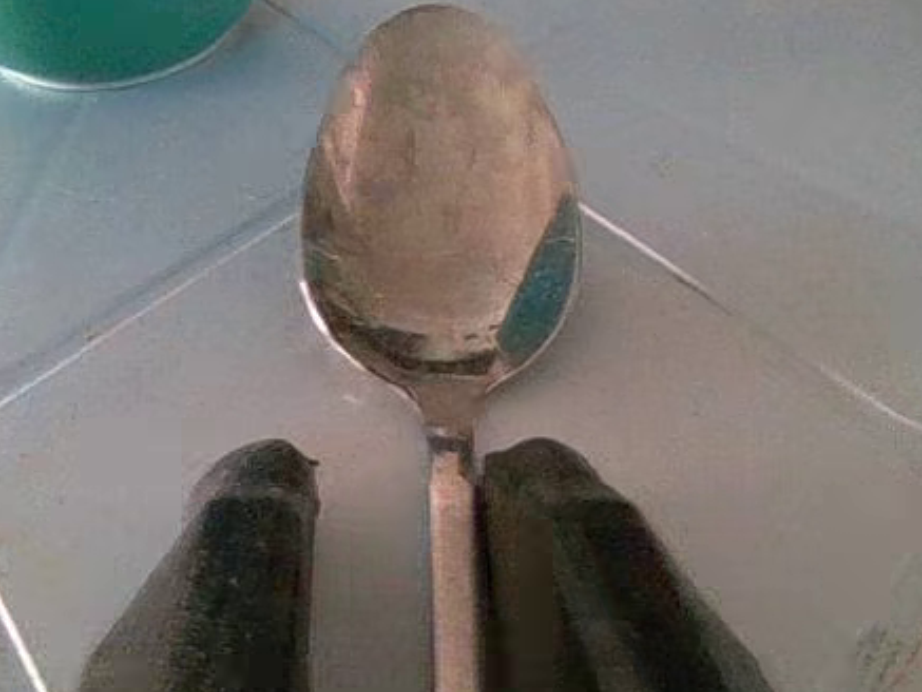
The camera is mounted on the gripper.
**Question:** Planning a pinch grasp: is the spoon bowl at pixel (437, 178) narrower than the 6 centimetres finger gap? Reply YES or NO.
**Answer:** YES

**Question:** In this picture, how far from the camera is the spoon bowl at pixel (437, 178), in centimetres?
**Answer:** about 12.7 centimetres

